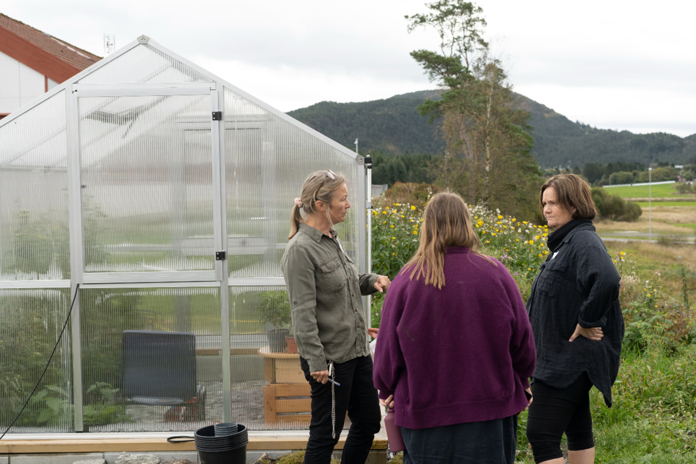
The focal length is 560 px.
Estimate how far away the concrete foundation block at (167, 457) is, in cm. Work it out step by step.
Opposite edges: (137, 453), (197, 453)
Real size: about 39.3 cm
Size in the image = 197 - 137 = 60 px
Depth = focal length * real size / size in the image = 560 * 39.3 / 60 = 366.8 cm
